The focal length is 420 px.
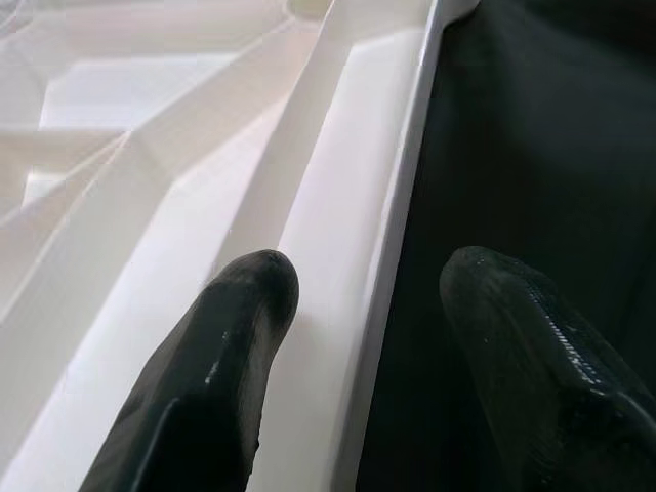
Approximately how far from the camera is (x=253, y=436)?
0.067 meters

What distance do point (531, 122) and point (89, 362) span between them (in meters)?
0.184

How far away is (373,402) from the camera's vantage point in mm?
105

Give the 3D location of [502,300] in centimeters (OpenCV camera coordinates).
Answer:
(2.9, 0.9, 7.1)

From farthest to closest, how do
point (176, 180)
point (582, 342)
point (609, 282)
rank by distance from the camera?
point (176, 180) > point (609, 282) > point (582, 342)

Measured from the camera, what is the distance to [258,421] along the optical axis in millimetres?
71

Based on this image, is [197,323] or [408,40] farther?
[408,40]

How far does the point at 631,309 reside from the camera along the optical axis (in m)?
0.121

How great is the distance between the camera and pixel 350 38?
0.195 meters

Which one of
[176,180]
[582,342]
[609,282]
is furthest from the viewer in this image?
[176,180]

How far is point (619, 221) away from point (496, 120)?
0.060 metres

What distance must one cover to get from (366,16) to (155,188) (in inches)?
4.91

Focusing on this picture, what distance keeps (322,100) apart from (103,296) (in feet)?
0.374

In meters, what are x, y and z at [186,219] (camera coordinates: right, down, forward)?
(-0.058, -0.010, 0.166)

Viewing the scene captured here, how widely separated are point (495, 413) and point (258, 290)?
0.152ft

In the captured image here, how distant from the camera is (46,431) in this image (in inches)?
4.91

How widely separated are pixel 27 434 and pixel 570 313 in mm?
146

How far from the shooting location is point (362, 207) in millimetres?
146

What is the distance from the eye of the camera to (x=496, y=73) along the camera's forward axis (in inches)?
7.27

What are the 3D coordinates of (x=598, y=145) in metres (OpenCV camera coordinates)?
(0.099, -0.038, 0.156)

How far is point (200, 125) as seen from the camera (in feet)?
0.583

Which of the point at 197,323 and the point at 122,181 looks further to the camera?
the point at 122,181
